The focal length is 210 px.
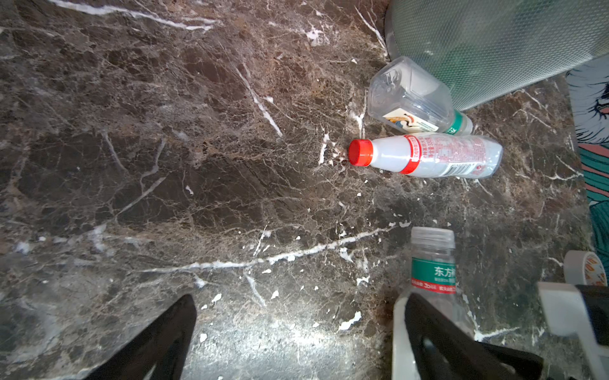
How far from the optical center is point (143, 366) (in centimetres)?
6.5

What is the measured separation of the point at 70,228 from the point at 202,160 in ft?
0.36

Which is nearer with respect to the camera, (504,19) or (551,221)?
(504,19)

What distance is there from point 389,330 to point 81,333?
29.3 centimetres

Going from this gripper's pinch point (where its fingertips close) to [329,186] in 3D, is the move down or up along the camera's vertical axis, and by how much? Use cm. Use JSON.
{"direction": "up", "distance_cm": 4.8}

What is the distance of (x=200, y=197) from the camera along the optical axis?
20.3cm

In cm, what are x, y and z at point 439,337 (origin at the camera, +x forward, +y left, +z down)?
(7.3, -4.8, 4.9)

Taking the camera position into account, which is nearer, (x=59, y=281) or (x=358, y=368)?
(x=59, y=281)

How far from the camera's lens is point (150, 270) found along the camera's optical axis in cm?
18.1

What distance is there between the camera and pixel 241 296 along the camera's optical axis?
0.20 meters

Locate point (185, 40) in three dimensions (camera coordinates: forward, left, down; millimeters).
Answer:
(220, 116, -139)

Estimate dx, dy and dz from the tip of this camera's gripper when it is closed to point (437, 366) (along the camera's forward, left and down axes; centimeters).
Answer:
(-1.5, -5.2, 1.2)

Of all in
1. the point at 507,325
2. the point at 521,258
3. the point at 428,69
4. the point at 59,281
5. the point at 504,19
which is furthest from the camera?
the point at 521,258

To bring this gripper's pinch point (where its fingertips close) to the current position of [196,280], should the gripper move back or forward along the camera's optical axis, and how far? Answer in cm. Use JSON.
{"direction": "forward", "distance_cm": 9.8}

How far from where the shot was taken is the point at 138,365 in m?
0.06

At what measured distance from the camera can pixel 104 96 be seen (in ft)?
0.62

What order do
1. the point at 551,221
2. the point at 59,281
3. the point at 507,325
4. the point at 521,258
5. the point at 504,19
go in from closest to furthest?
the point at 59,281
the point at 504,19
the point at 507,325
the point at 521,258
the point at 551,221

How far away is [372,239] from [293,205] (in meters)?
0.11

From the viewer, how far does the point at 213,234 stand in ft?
0.66

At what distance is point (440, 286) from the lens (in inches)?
8.57

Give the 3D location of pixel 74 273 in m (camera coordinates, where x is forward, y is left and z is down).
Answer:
(0.164, 0.172, 0.065)

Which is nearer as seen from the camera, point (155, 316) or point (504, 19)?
point (155, 316)

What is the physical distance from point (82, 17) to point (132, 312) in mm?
245

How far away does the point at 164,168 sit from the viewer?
196mm

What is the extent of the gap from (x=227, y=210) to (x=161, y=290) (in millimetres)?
82

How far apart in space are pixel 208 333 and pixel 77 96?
222mm

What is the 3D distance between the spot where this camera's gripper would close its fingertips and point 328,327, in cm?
16.6
